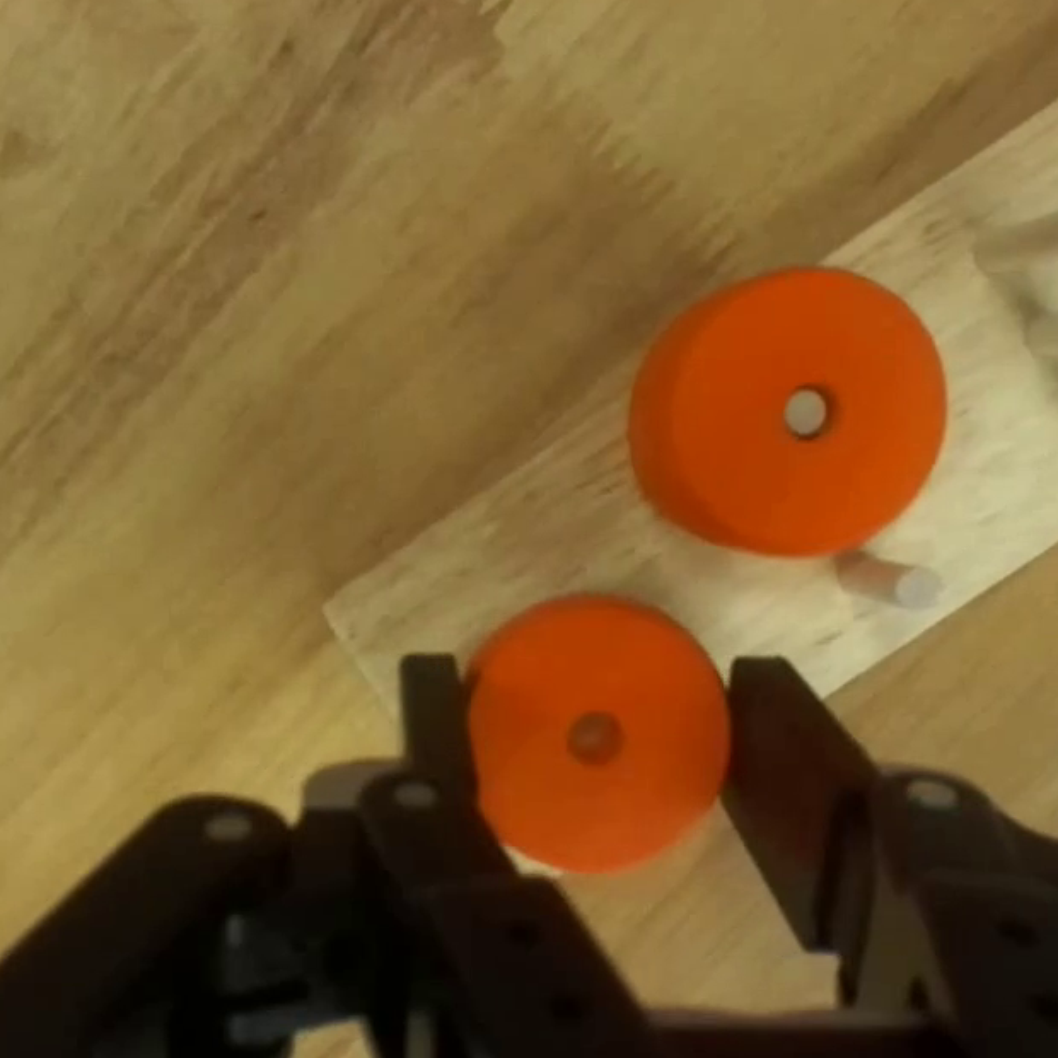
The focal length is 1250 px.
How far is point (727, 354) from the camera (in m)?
0.158
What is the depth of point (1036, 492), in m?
0.189
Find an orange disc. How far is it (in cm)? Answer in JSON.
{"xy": [790, 388], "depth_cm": 15.8}
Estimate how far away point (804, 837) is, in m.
0.139
